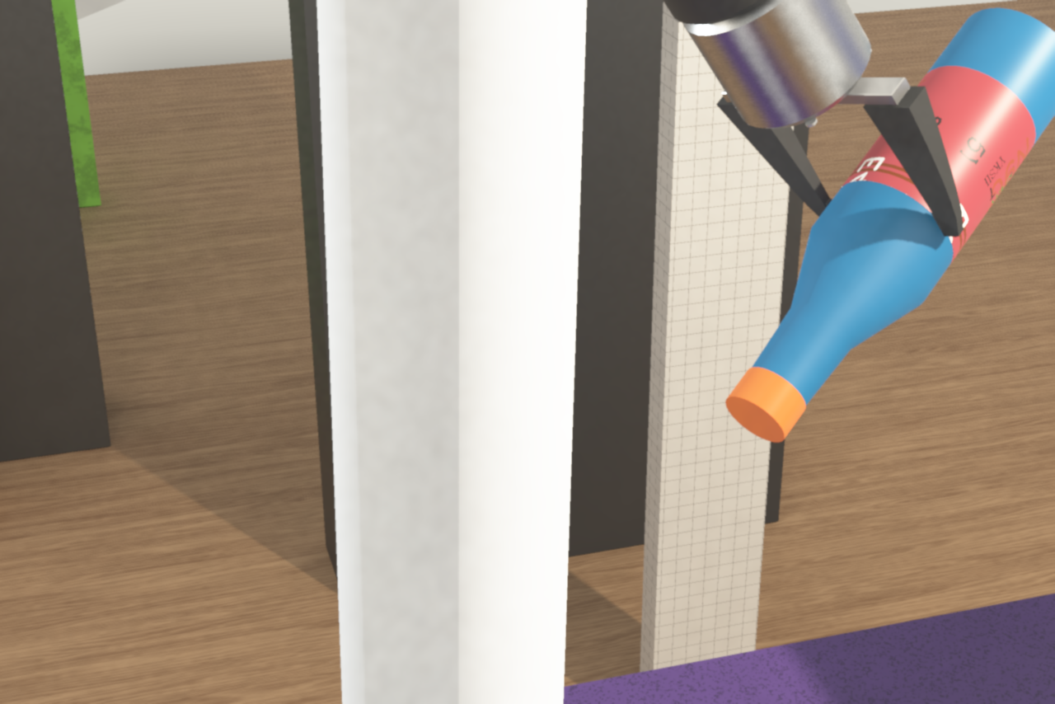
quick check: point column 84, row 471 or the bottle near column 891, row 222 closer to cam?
the bottle near column 891, row 222
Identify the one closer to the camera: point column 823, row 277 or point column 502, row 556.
point column 502, row 556
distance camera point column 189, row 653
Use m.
about 2.22 meters
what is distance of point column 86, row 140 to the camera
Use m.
about 3.73 meters
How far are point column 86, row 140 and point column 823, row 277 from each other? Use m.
about 3.28 meters
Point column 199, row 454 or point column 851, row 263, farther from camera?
point column 199, row 454
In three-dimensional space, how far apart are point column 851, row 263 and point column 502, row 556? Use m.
about 0.30 meters
